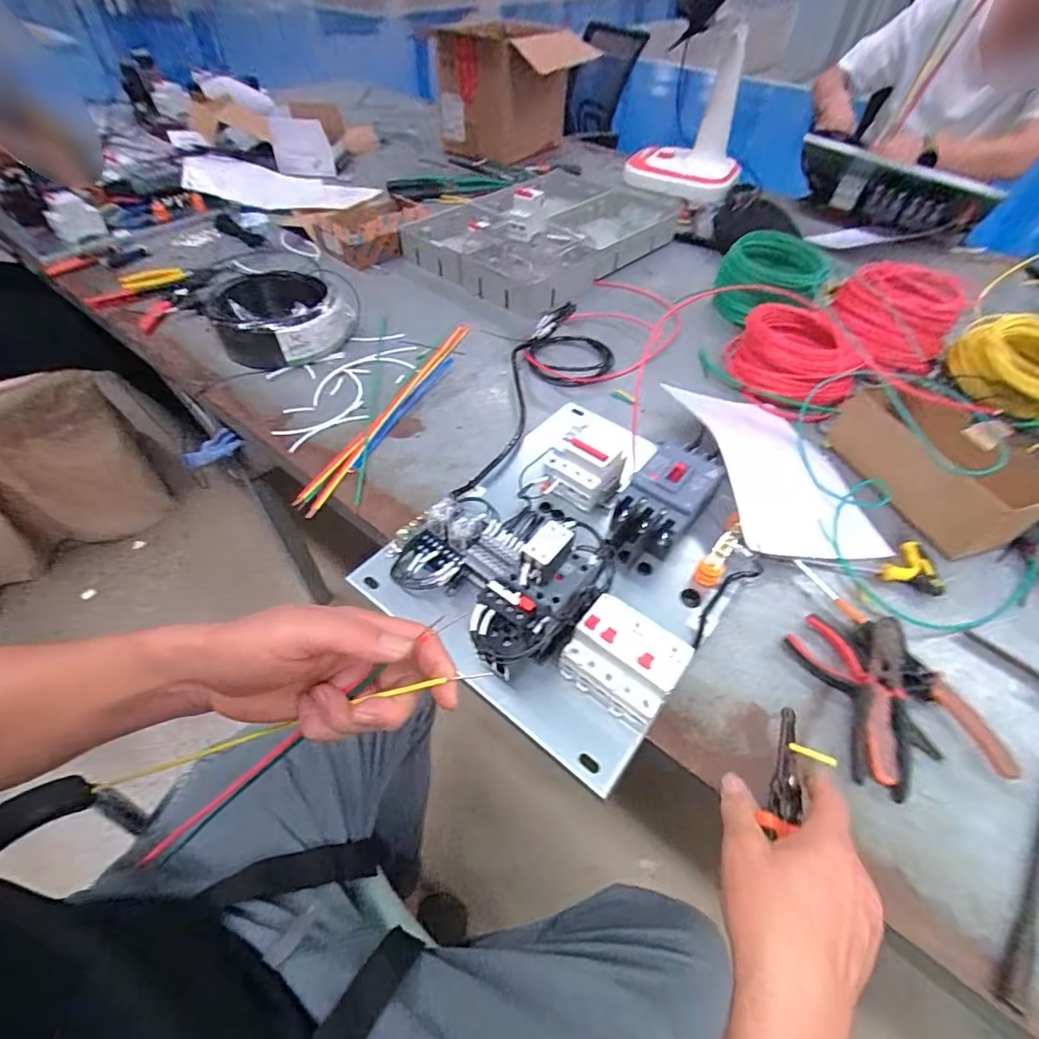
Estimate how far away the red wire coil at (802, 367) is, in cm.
79.9
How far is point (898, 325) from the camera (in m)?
0.816
